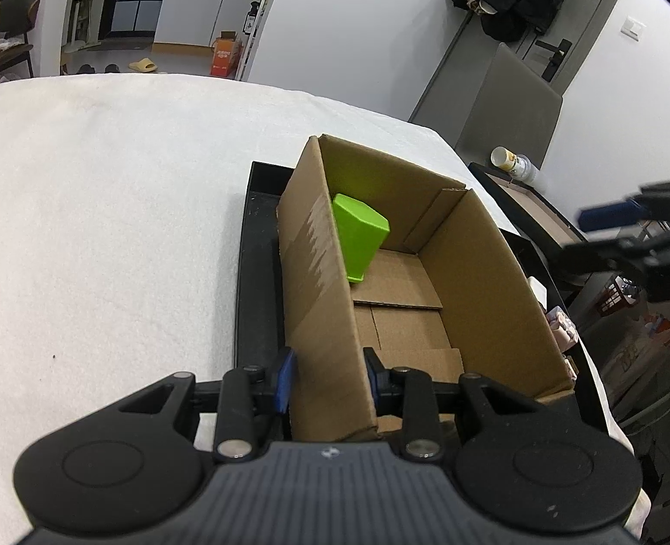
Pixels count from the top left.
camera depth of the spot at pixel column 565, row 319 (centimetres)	34
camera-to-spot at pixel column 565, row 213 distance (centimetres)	88
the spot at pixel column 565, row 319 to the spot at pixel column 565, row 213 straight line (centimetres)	78
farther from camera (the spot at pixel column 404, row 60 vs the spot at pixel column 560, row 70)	spot at pixel column 404, row 60
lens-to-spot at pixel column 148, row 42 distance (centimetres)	197
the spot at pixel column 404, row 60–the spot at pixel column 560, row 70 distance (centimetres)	85
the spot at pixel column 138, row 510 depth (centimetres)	4
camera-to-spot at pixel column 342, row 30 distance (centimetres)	125
